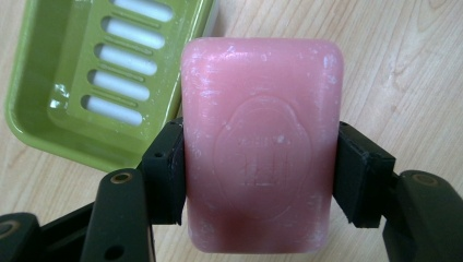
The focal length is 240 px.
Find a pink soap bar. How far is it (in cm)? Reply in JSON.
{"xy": [261, 84], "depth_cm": 6.3}
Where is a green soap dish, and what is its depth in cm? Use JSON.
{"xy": [94, 100], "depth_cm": 15.2}
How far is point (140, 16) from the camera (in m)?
0.14
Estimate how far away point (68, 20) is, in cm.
13.9
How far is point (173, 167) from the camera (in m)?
0.07
